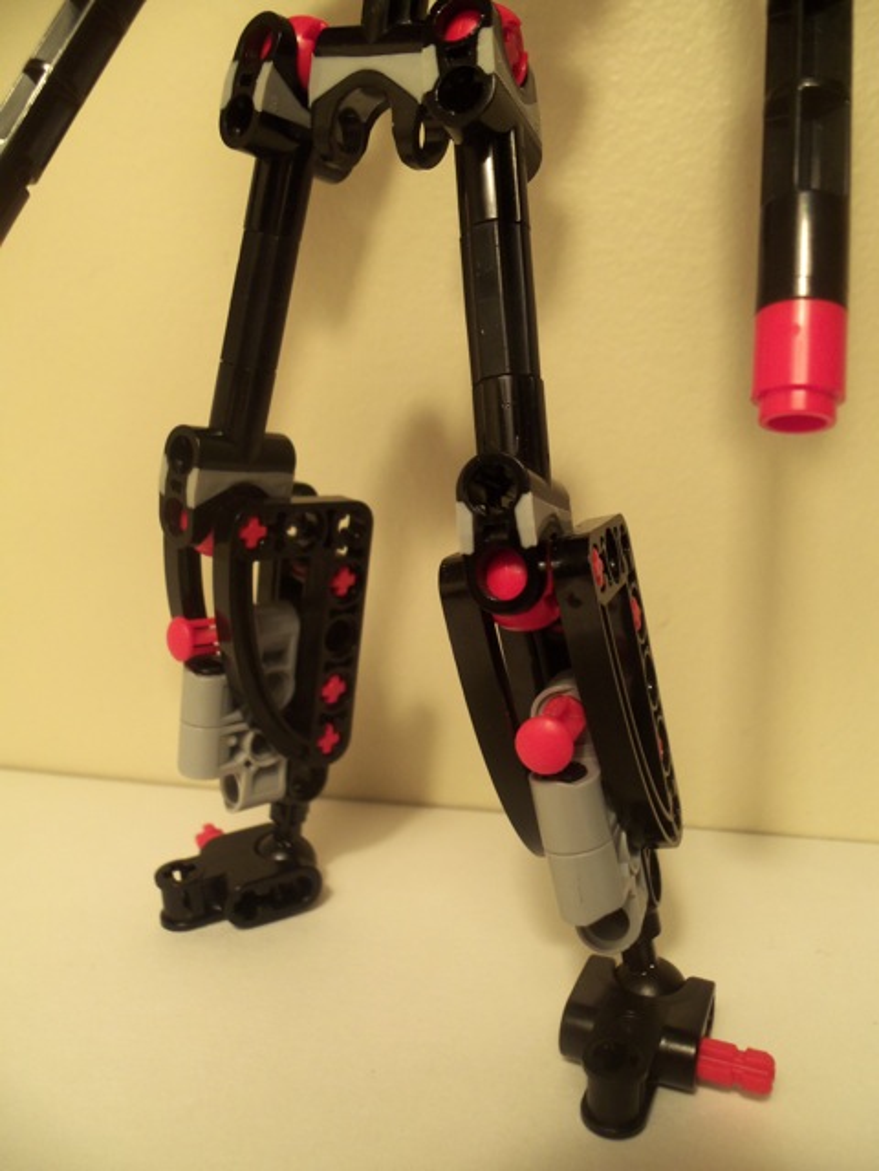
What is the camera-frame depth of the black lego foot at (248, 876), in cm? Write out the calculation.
Edge pixels: (160, 913), (322, 875)
Actual span parallel to the image plane ≈ 2.7 cm
Span in the image = √((322 - 160)² + (913 - 875)²) = 166 px
Focal length ≈ 980 px
Depth = focal length × actual span / span in the image = 980 × 2.7 / 166 = 15.9 cm
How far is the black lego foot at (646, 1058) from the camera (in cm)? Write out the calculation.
Edge pixels: (610, 960), (612, 1140)
Actual span parallel to the image plane ≈ 2.2 cm
Span in the image = √((612 - 610)² + (1140 - 960)²) = 180 px
Depth = focal length × actual span / span in the image = 980 × 2.2 / 180 = 12.0 cm
